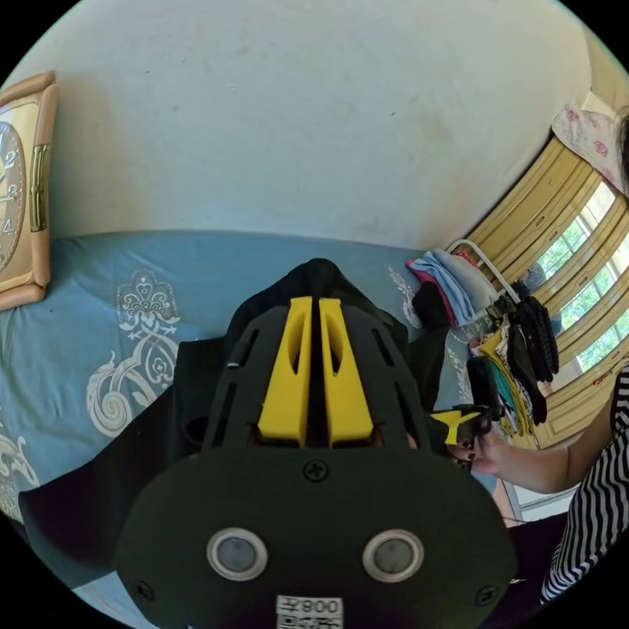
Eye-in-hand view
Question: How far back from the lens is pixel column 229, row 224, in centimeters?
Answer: approximately 48.1 centimeters

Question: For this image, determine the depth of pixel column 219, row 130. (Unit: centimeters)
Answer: approximately 29.0 centimeters

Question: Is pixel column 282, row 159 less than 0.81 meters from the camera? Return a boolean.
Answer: true

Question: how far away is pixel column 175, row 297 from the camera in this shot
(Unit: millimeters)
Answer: approximately 335 millimeters

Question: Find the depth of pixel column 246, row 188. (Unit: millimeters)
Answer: approximately 426 millimeters

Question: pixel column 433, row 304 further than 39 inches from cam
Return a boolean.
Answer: false

